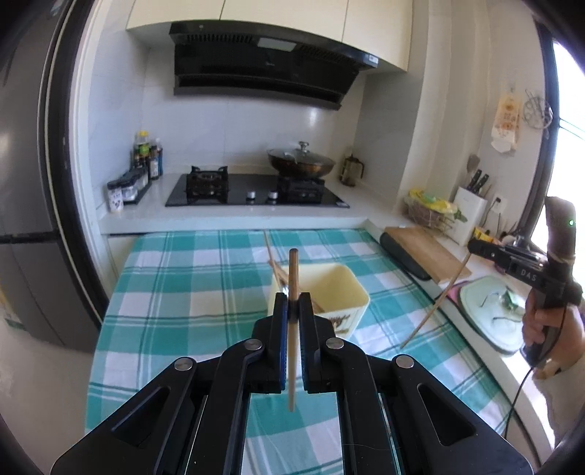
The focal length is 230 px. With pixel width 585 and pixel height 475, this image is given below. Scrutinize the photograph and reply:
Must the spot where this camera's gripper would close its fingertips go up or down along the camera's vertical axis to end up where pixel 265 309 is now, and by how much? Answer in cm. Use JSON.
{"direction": "down", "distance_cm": 11.9}

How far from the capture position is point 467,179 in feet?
2.721

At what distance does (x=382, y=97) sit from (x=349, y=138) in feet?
1.186

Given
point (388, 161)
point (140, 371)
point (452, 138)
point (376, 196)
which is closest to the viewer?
point (140, 371)

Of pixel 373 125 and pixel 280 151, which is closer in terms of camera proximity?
pixel 280 151

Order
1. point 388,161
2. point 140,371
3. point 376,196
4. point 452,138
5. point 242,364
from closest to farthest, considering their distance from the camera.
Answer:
1. point 242,364
2. point 140,371
3. point 452,138
4. point 388,161
5. point 376,196

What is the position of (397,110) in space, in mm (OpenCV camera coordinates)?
(540, -663, 902)

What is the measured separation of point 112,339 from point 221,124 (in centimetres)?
109.9

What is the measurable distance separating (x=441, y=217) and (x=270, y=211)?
2.526ft

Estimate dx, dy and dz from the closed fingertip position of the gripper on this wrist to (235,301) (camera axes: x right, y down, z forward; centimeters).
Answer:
(-12.7, 10.2, 36.6)

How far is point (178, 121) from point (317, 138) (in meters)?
0.803

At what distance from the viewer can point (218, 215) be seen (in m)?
0.721

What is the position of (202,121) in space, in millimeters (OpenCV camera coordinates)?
(-465, -634, 1008)

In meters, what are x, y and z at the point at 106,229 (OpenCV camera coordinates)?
(-0.640, -0.044, 0.596)

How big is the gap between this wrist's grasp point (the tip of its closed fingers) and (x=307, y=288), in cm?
34.2

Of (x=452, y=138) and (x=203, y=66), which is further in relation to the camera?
(x=452, y=138)

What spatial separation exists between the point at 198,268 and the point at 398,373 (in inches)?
23.01

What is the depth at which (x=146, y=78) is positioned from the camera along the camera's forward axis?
759mm

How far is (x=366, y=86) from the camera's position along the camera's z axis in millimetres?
1092

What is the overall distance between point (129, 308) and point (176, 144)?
0.948 m

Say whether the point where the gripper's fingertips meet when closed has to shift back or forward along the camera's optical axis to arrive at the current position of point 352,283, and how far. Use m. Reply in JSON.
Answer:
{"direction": "forward", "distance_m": 0.303}

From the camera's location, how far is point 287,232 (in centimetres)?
79.3

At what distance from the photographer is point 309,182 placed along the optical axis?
3.338ft

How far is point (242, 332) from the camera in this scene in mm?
426

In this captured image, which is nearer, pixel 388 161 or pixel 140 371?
pixel 140 371

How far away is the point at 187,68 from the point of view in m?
0.711

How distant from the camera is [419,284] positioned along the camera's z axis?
620 millimetres
